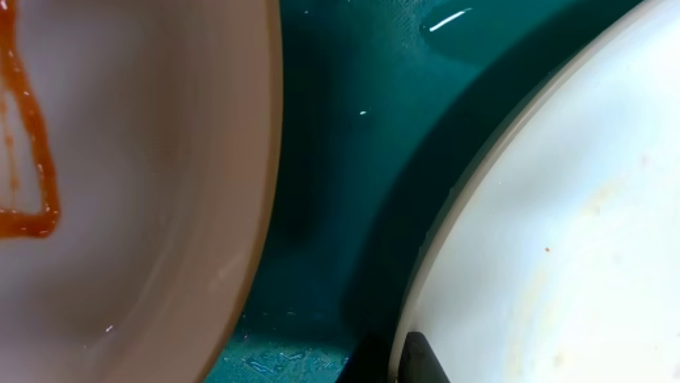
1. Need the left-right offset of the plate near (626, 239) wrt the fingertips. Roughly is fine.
0.06 metres to the right
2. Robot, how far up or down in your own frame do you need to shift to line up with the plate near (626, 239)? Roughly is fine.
0.02 metres up
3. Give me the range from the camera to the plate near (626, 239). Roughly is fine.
0.10 metres
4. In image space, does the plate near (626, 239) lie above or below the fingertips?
above
